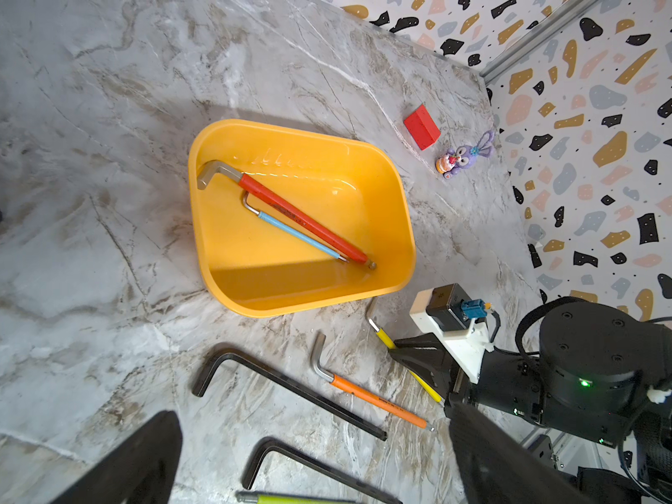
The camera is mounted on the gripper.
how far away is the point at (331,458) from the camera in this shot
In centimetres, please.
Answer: 29.4
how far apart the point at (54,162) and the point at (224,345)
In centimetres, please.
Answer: 19.8
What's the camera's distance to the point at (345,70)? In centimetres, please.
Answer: 43.6
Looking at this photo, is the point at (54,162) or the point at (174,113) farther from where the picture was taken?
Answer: point at (174,113)
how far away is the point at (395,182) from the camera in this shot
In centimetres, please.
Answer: 34.7
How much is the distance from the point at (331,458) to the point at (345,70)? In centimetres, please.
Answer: 48.3
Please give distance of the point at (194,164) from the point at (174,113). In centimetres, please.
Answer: 10.7
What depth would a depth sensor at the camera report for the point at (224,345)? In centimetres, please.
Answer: 25.7
